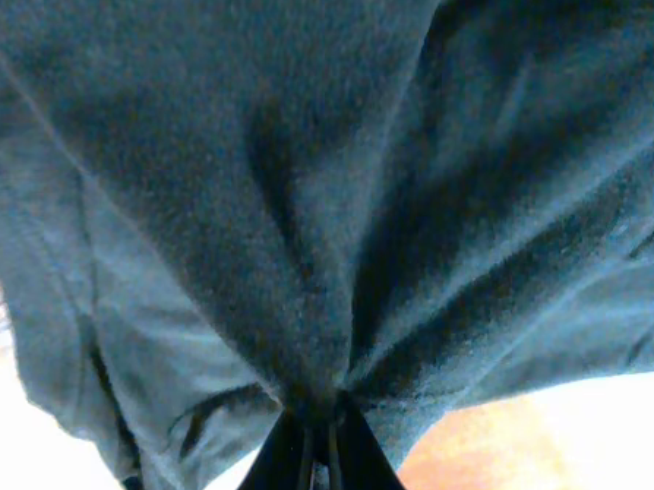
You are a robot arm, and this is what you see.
Is it the spot at (261, 427) or the spot at (346, 247) that's closer to the camera?
Answer:
The spot at (346, 247)
The spot at (49, 375) is how far from the camera?
Answer:
Approx. 0.205 m
How much more distant than the spot at (272, 268) is the spot at (612, 382)?
Answer:
Approx. 0.087 m
Does the spot at (319, 89) lie beyond 0.08 m of the camera? Yes or no?
Answer:
Yes
